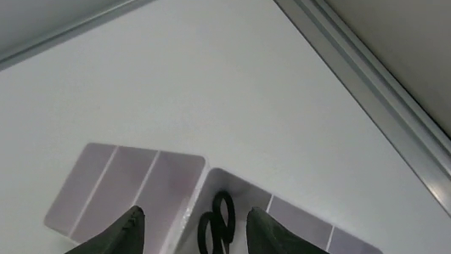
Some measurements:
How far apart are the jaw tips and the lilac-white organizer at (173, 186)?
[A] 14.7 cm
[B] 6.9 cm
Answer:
A
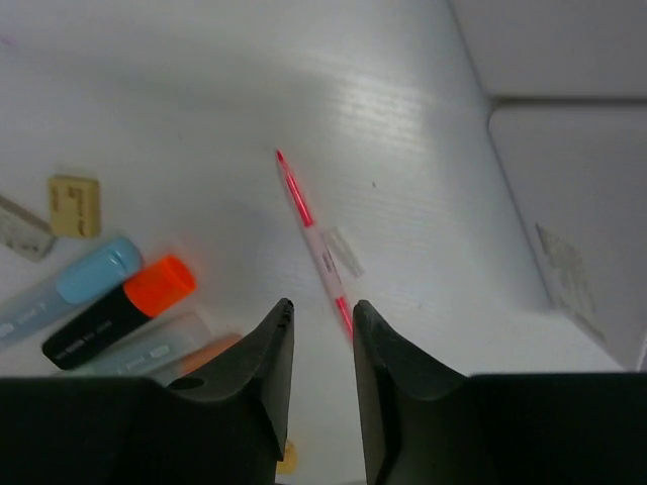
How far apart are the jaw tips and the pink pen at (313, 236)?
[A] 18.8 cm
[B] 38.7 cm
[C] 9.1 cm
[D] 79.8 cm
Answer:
C
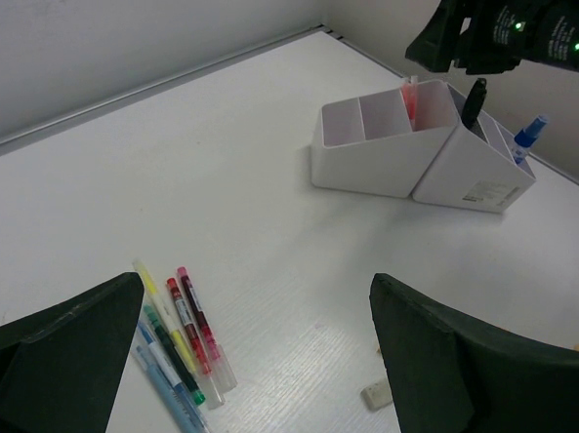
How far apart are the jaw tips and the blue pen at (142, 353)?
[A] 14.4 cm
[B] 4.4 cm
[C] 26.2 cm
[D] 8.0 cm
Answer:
C
